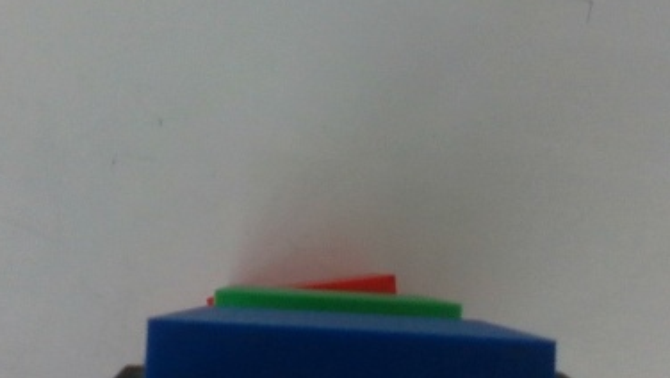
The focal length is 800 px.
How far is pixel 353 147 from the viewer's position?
26.4 centimetres

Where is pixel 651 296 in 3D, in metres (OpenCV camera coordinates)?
(0.100, 0.034, 0.263)

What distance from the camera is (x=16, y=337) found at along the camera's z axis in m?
0.246

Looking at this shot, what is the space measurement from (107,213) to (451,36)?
0.127m

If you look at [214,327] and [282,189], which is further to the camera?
[282,189]

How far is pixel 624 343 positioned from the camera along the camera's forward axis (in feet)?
0.854

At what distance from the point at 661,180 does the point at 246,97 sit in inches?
5.39

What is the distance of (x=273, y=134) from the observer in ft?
0.856

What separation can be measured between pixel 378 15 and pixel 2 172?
132 millimetres

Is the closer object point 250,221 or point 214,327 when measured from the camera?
point 214,327

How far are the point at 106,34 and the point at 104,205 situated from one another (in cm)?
5.5

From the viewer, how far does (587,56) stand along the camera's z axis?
27.4cm

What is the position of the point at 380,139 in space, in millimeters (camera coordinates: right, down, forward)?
(15, -16, 265)

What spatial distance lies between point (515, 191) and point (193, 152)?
0.105 meters

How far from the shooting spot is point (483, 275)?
26.2 centimetres

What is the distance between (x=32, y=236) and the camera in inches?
9.94

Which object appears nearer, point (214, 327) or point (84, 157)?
point (214, 327)

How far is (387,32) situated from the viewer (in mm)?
269

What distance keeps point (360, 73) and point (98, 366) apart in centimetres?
12.6

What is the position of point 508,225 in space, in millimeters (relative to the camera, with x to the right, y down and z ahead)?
(56, 12, 264)

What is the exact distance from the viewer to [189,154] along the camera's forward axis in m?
0.258
